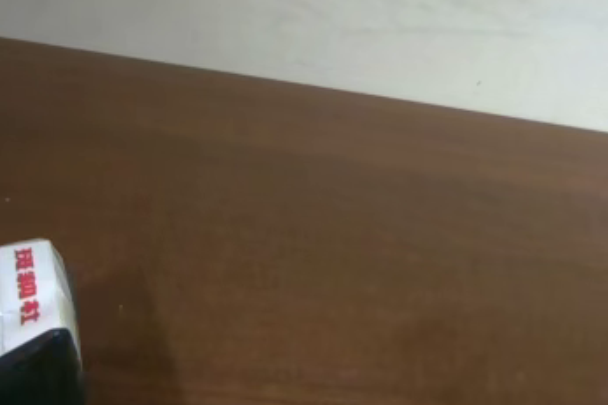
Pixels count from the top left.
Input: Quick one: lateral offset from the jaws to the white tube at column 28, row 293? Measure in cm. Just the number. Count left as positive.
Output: +15
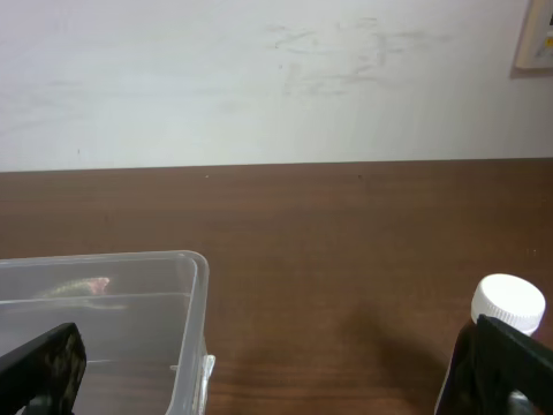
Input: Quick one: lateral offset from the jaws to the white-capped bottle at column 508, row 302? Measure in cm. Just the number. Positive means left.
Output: -12
